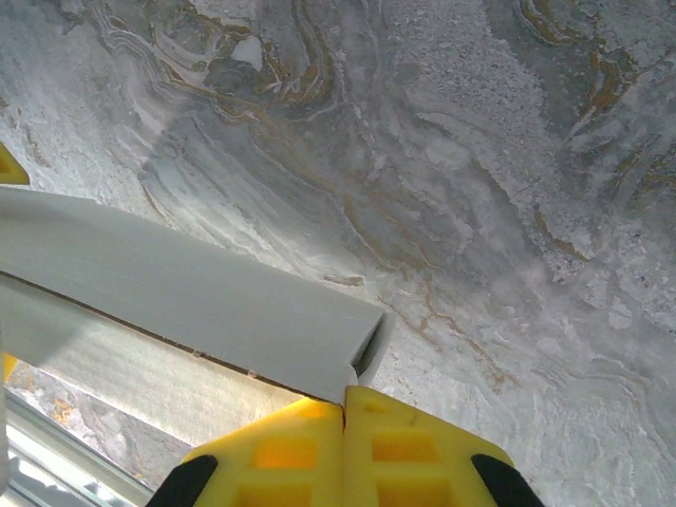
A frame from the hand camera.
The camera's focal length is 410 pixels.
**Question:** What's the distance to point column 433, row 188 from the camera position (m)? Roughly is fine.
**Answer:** 0.23 m

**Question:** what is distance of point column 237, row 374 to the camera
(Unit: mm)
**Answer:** 100 mm

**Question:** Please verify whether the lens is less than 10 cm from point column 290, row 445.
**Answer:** yes

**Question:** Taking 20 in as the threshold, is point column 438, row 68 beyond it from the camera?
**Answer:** no

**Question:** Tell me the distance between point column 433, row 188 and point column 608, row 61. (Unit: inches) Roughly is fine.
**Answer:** 4 in

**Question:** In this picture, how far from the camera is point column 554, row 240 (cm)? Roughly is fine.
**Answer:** 22 cm

